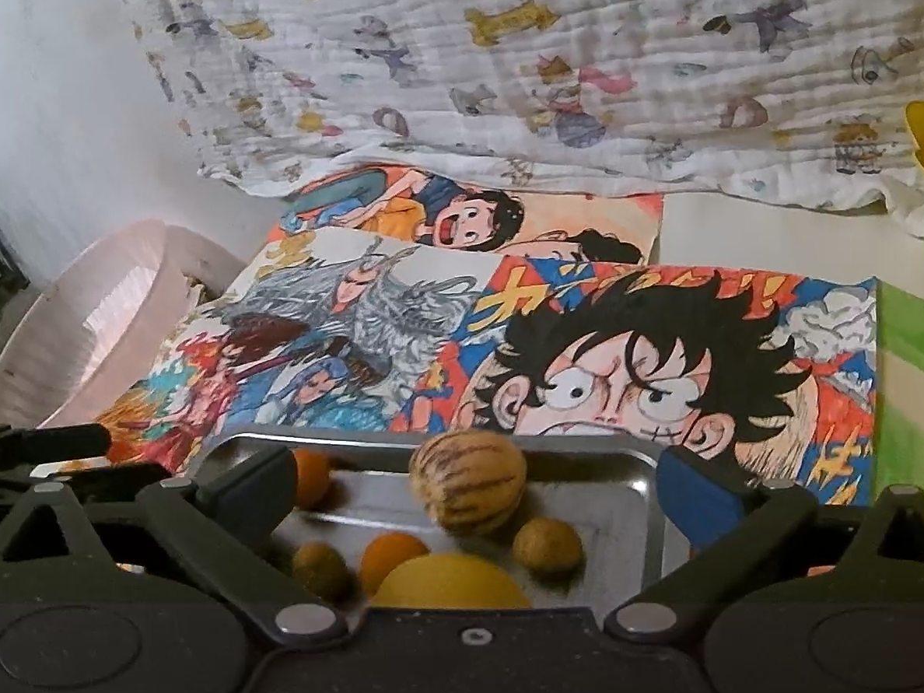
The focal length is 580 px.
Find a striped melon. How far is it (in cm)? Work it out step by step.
Location: (468, 479)
Opposite edges: (410, 483), (524, 483)
Span in the image = 524 - 410 = 114 px
Actual span: about 5.3 cm
Distance from the camera = focal length * actual span / span in the image = 580 * 5.3 / 114 = 27.0 cm
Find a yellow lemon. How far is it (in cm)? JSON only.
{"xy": [433, 580], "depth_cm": 20.4}
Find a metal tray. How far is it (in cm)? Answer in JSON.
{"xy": [593, 482], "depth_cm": 27.4}
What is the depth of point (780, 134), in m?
0.359
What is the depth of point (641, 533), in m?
0.245
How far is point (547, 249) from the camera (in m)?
0.431
